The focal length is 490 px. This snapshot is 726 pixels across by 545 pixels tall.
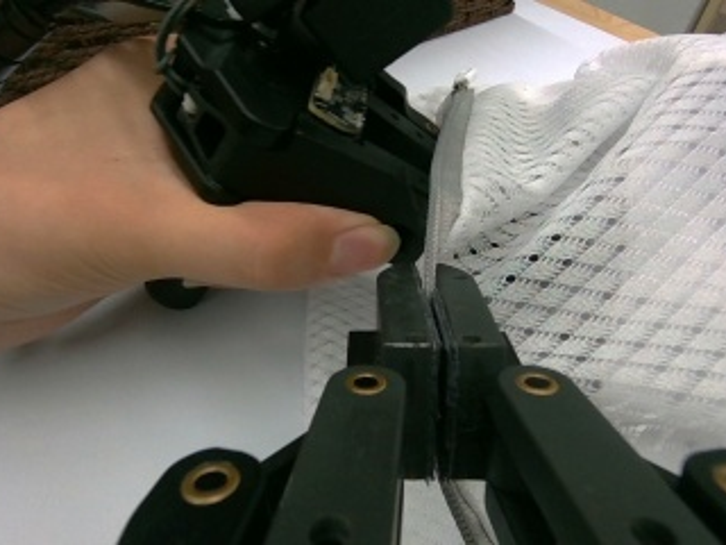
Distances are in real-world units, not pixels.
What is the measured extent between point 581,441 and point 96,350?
0.176m

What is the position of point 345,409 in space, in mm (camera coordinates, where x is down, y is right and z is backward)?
(22, -3, -78)

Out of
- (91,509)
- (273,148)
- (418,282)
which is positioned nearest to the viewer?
(273,148)

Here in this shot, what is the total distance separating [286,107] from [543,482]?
0.076 meters

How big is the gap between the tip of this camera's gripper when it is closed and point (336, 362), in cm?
8.2

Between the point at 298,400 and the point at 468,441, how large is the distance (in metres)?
0.094

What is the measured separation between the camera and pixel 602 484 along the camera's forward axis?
0.060 metres

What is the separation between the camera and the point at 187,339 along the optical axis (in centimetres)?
19.0

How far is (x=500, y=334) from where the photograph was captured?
9.6 cm

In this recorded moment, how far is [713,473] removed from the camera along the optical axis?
6.4 cm

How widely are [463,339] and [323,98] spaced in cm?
5.4

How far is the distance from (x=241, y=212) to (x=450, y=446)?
0.061 m

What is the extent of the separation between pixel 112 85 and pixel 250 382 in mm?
108

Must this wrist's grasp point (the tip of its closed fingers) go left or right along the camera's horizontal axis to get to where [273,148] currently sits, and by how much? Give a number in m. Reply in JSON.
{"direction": "left", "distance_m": 0.029}

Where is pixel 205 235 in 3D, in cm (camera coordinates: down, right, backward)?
(-0.7, -3.0, -9.5)

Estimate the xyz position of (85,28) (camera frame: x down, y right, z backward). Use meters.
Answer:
(-0.109, -0.124, -0.223)

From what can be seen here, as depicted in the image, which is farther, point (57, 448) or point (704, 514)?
point (57, 448)

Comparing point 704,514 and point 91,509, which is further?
point 91,509

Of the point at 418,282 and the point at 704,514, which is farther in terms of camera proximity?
the point at 418,282

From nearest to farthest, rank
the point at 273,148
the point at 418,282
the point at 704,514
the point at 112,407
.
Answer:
the point at 704,514 < the point at 273,148 < the point at 418,282 < the point at 112,407

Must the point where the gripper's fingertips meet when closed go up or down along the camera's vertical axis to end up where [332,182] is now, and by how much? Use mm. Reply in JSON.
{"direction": "up", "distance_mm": 25}

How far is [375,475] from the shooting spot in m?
0.064

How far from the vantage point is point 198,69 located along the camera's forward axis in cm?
8.9

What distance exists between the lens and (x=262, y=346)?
0.189 m

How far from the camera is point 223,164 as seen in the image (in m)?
0.092

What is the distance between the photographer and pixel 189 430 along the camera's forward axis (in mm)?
167

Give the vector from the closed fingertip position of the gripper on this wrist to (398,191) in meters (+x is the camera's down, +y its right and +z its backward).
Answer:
(-0.025, -0.004, 0.000)
